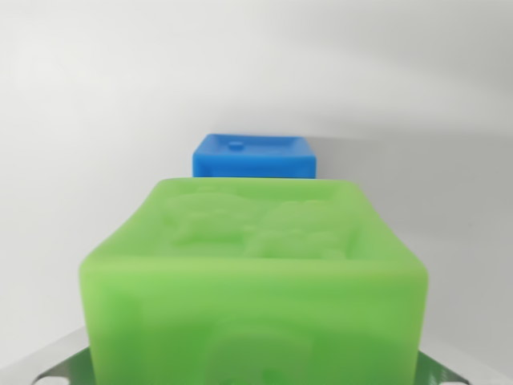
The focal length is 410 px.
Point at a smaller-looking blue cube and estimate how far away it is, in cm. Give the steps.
Pixel: (223, 156)
Edge pixels: (193, 155), (315, 156)
Size in the image = √((315 − 193)² + (156 − 155)²) = 122 px
Actual size ≈ 5.2 cm
Distance = focal length × actual size / size in the image = 410 × 5.2 / 122 = 17.5 cm
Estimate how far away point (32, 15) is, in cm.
20.6
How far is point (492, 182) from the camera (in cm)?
22.9
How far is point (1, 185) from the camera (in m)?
0.230
